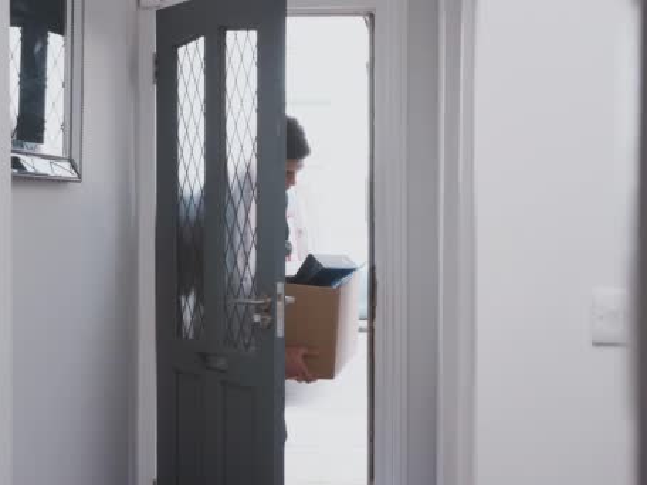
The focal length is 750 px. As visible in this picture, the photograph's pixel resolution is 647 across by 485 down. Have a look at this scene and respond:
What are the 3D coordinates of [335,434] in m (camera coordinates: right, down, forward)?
(0.06, 1.04, 4.07)

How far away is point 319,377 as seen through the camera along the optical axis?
4.36m

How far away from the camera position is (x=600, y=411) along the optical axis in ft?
4.61

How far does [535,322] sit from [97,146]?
4.80 ft

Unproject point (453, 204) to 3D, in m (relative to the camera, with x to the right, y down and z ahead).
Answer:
(0.37, -0.11, 2.13)

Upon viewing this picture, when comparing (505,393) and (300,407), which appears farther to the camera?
(300,407)

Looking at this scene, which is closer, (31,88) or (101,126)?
(31,88)

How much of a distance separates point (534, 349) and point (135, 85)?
174 cm

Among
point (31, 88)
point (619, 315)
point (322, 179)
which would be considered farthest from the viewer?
point (322, 179)

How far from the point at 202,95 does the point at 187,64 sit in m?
0.13

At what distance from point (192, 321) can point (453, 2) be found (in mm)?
1317

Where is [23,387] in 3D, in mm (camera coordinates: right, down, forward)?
(-738, 358, 1804)

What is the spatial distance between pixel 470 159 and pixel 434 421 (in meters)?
1.35

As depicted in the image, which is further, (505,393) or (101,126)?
(101,126)

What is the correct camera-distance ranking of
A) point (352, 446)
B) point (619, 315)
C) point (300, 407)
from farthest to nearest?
point (300, 407) > point (352, 446) > point (619, 315)

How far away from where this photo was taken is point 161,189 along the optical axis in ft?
8.39

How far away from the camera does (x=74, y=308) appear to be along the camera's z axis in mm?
2132

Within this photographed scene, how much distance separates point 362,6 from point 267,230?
0.88 metres

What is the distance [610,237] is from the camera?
1.38 m

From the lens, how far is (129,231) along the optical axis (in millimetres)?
2621

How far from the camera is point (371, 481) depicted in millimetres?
2696

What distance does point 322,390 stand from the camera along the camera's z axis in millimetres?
5053

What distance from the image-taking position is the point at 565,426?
142 centimetres
